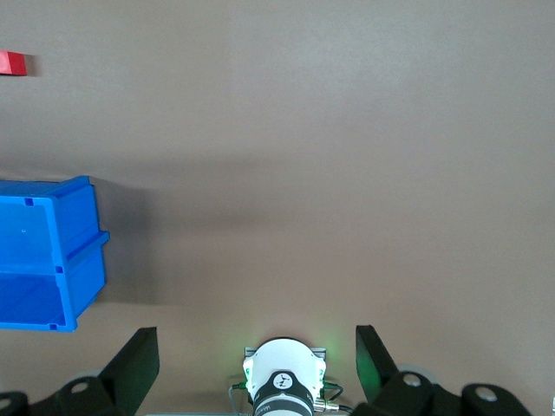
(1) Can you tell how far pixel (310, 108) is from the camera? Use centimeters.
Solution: 60.2 cm
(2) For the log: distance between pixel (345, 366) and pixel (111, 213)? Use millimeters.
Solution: 617 mm
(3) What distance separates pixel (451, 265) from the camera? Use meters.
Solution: 0.687 m
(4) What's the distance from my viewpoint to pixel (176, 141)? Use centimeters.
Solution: 63.0 cm
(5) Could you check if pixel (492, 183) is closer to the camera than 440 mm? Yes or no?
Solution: no
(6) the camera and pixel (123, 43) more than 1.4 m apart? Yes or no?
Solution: no
